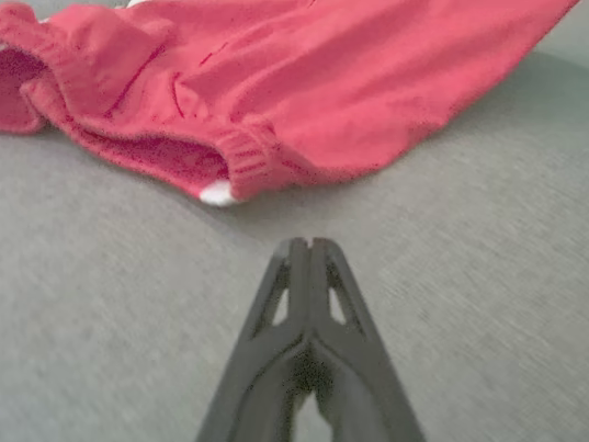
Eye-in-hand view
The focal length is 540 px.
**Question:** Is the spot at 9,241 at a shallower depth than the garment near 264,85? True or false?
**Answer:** true

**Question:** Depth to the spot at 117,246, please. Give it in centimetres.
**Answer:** 20.0 centimetres

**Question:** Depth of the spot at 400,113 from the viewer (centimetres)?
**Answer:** 25.7 centimetres

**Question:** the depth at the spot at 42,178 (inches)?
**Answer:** 9.3 inches

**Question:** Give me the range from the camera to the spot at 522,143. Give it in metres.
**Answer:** 0.269 metres

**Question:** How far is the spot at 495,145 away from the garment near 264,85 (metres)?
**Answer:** 0.118 metres

